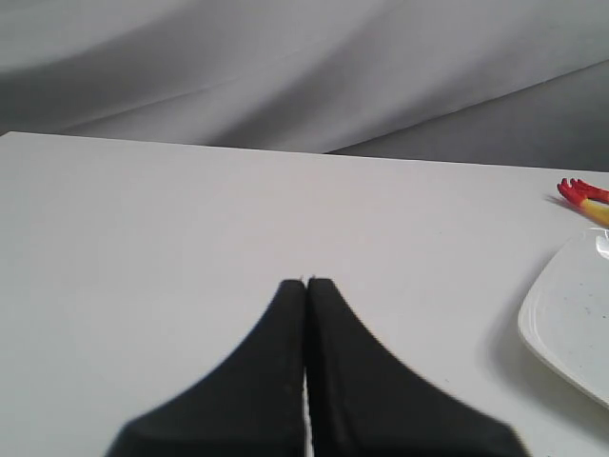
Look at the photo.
1. Please tell me the depth of point (156, 367) as seen from the camera. (in centimetres) Number only.
34.7
2. the depth at point (575, 149) in centimetres? Number only.
82.8
3. Depth to the plate at pixel (571, 319), please. (in centimetres) Number only.
38.7
4. How far is point (575, 149) away from the plate at pixel (571, 319) in centimetres? Number only.
54.6
